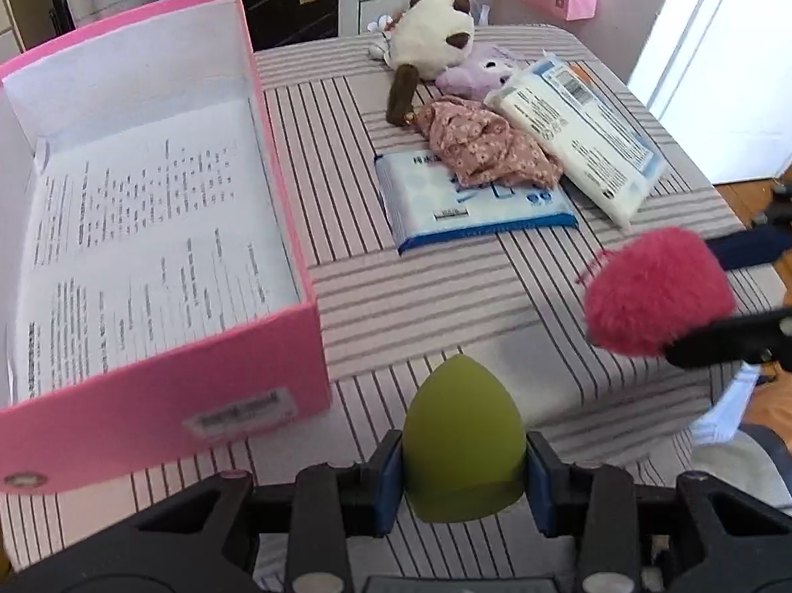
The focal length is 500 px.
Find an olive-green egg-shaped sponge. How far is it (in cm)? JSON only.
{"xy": [462, 435], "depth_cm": 14.0}
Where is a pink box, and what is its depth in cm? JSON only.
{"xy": [124, 306], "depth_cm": 25.0}
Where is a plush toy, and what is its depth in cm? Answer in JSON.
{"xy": [488, 67], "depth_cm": 35.7}
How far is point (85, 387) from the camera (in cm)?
13.1
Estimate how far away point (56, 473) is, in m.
0.172
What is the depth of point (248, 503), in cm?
9.0
